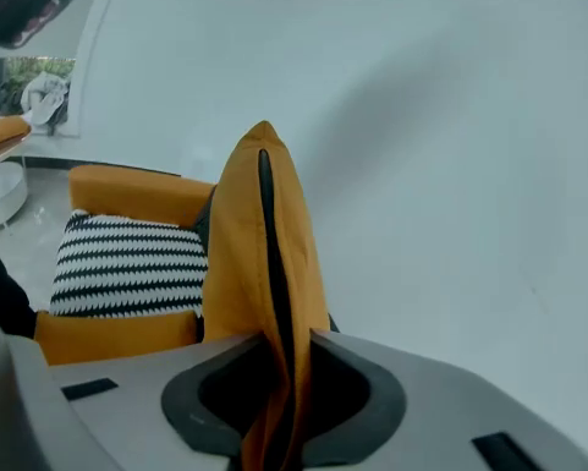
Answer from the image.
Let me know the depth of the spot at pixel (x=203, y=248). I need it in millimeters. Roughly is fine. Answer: 736 millimeters
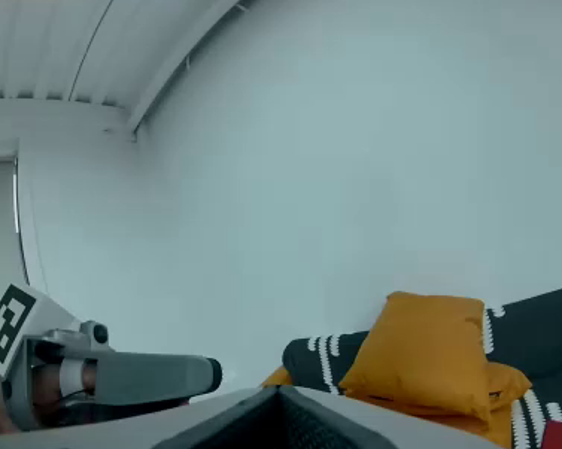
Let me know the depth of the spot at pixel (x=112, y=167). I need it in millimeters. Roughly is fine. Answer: 1686 millimeters
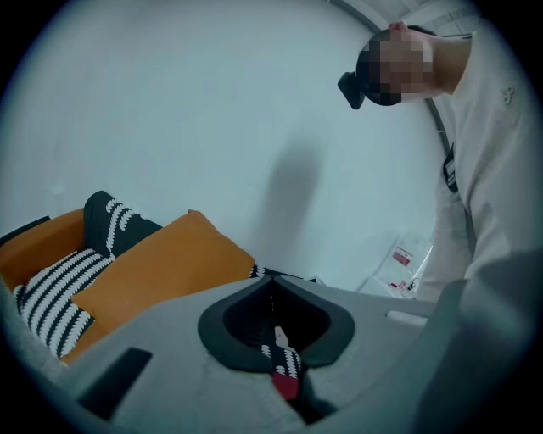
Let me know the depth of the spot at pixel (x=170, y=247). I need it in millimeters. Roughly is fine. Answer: 311 millimeters
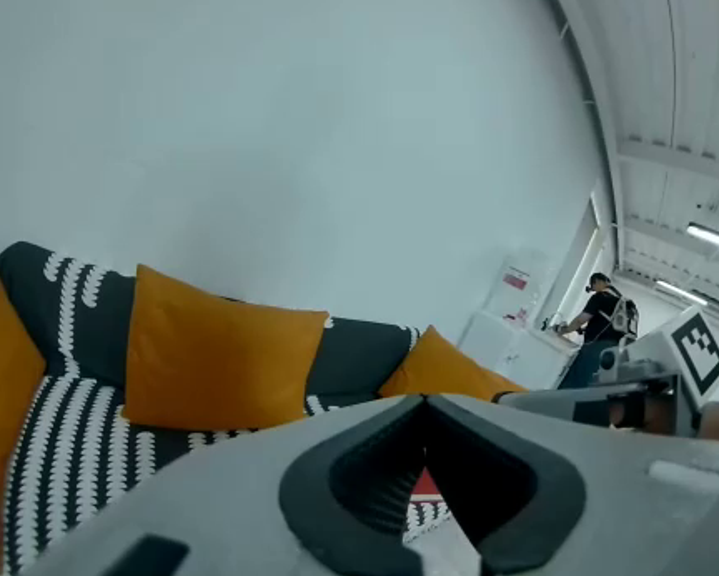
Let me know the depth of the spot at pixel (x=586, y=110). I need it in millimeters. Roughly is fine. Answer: 1297 millimeters
